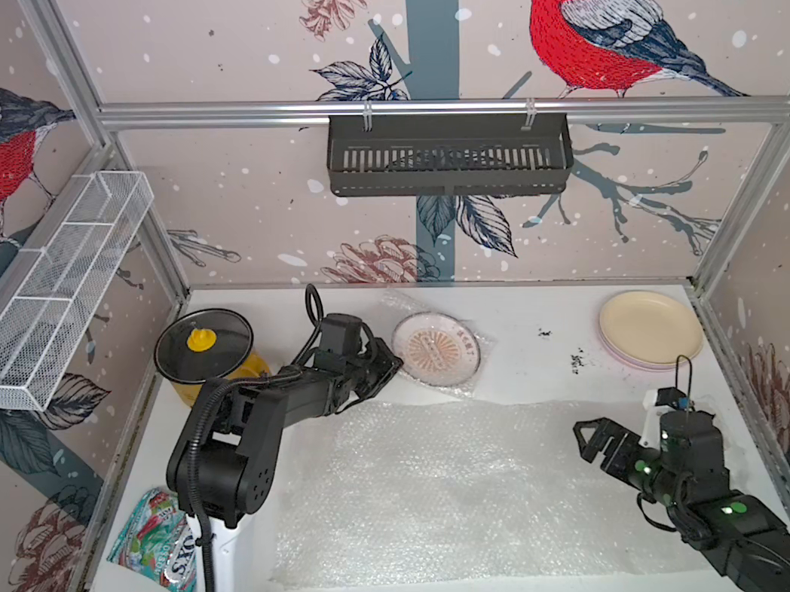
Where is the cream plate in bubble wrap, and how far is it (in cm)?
(642, 325), 113.8 cm
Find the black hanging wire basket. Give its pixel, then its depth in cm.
(529, 154), 95.8 cm
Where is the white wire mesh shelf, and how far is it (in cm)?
(20, 364), 70.8 cm
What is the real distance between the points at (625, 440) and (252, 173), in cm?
82.0
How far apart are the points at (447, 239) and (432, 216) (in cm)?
6.8
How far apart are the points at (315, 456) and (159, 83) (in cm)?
68.6
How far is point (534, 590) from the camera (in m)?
0.822
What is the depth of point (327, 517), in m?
0.880
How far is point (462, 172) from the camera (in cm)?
107.0
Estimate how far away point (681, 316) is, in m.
1.157
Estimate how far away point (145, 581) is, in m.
0.825
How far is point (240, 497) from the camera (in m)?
0.542
